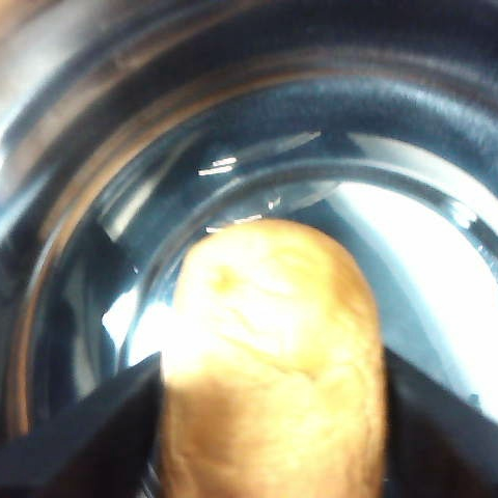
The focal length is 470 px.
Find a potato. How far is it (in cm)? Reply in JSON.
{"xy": [274, 414], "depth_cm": 8.5}
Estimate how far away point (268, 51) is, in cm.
12.1
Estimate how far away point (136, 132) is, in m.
0.13
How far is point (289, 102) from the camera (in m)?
0.14
